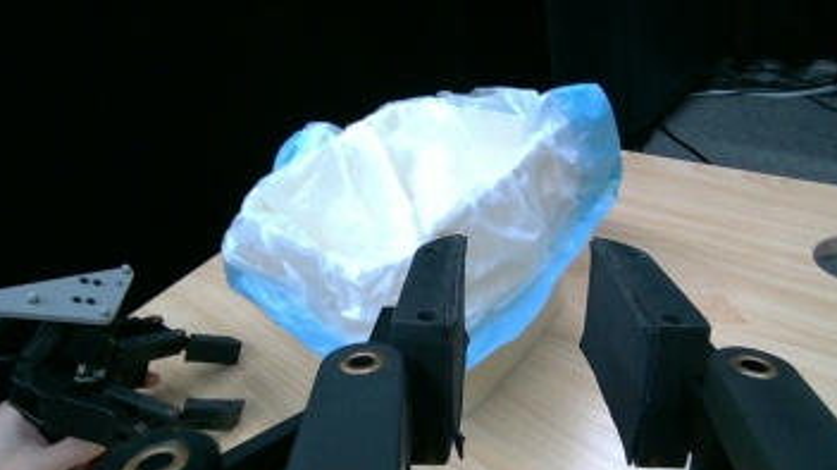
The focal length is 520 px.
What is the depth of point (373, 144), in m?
0.392
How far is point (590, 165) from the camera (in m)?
0.308
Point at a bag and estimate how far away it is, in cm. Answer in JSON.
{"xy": [456, 165], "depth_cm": 38.6}
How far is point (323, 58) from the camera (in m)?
1.187
